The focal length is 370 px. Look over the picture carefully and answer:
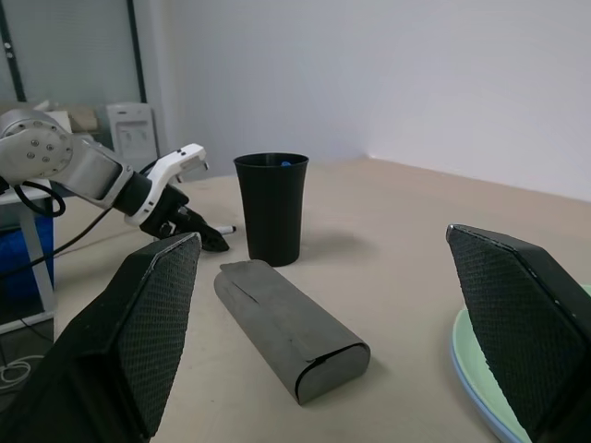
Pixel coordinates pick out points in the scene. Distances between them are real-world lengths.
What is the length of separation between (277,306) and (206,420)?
0.287 feet

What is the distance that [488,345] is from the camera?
3.20 inches

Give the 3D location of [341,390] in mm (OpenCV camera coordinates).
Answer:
(31, 108, 231)

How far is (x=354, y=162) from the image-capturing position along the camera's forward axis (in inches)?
34.76

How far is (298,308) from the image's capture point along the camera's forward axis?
0.876 ft

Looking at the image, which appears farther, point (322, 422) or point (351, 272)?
point (351, 272)

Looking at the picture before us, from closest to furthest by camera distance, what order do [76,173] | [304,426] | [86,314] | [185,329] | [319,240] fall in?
[86,314] → [185,329] → [304,426] → [76,173] → [319,240]

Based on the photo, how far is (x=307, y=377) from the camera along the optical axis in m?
0.213

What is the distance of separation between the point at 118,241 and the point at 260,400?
0.332 metres

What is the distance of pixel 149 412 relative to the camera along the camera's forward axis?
6.7cm

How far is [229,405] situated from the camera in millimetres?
224

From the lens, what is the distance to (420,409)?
0.702 feet

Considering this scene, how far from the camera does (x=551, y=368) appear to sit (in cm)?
6.2

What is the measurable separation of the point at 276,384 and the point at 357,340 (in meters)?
0.061

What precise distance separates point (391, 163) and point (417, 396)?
68.9cm

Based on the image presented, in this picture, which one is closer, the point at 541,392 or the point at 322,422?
the point at 541,392

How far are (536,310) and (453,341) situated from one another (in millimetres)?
183

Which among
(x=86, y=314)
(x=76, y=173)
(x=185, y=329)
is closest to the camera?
(x=86, y=314)

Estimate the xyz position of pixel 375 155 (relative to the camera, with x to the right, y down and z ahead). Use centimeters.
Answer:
(21.7, -16.7, 96.3)

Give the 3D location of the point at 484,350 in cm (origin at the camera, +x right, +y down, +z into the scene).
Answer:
(4.4, 3.0, 8.3)

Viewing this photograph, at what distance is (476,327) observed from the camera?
0.087m

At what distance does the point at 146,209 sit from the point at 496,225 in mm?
431

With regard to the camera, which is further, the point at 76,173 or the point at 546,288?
the point at 76,173
